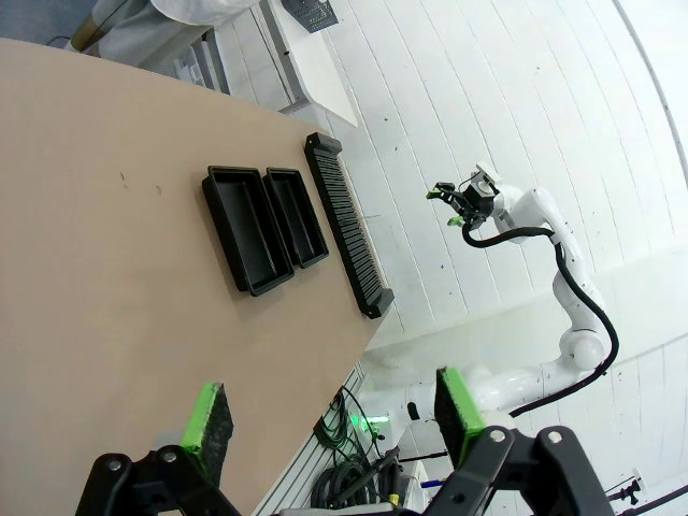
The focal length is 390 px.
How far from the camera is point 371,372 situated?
227.6 cm

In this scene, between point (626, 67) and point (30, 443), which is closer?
point (30, 443)

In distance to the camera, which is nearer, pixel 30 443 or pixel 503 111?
pixel 30 443

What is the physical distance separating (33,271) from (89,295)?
6.2 centimetres

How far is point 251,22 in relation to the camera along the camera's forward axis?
7.020 feet

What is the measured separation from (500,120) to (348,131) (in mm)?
825

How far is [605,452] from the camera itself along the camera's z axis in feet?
6.312

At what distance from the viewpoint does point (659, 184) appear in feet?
5.268

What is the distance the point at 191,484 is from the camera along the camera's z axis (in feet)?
0.267

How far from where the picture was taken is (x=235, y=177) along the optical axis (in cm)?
57.1

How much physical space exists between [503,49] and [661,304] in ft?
5.428

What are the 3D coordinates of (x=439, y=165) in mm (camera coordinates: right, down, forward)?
(507, -517, 1963)

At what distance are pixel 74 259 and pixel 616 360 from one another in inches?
94.00

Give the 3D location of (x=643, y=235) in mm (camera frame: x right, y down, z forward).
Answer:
(1641, -149, 1675)

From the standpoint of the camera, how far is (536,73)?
1717 mm

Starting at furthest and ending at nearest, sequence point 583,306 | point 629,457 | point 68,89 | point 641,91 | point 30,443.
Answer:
point 629,457 → point 641,91 → point 583,306 → point 68,89 → point 30,443

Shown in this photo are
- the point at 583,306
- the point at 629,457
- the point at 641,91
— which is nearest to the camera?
the point at 583,306

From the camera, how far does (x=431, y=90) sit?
1.899 meters

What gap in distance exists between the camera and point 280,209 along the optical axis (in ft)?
2.169

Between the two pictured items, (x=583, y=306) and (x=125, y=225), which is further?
(x=583, y=306)

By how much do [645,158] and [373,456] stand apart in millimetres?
2014

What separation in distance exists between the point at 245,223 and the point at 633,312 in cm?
210.8

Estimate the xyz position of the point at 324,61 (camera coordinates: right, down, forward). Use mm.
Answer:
(-74, -801, 1408)
